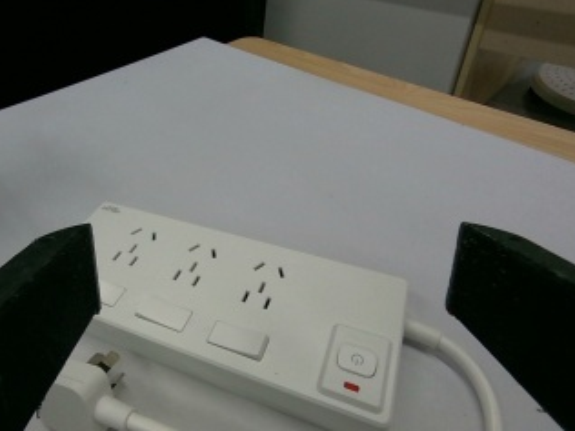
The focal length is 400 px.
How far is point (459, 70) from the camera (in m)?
1.268
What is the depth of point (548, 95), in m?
1.389
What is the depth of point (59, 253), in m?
0.077
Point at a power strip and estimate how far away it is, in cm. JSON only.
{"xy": [273, 320], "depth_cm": 20.8}
